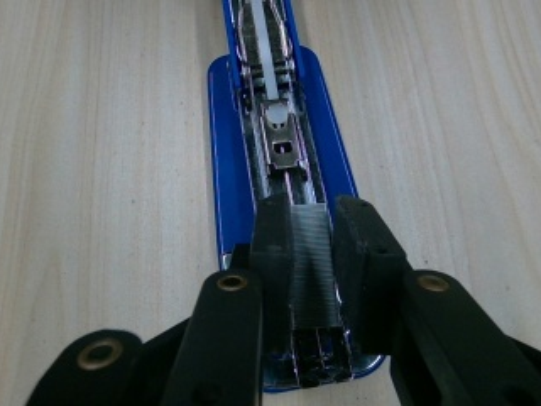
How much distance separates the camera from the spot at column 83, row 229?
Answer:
0.149 meters.
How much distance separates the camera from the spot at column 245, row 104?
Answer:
0.131 meters.
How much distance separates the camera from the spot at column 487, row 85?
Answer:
0.163 meters.
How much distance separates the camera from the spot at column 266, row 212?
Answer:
0.090 meters.
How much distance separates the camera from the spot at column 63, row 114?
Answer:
0.163 meters.
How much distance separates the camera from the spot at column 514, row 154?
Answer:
0.154 meters.
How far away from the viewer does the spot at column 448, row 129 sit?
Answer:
0.157 meters.
